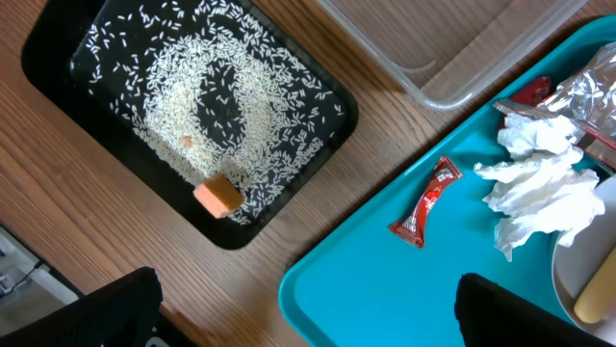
From the camera's view, which way, right or left, would the gripper need to slide to meet the orange cube at column 217, row 194?
Answer: left
Taking x as the pixel column, increasing rightward, which object would argmin over x return: the small red packet at column 409, row 227 or the orange cube at column 217, row 194?
Answer: the orange cube
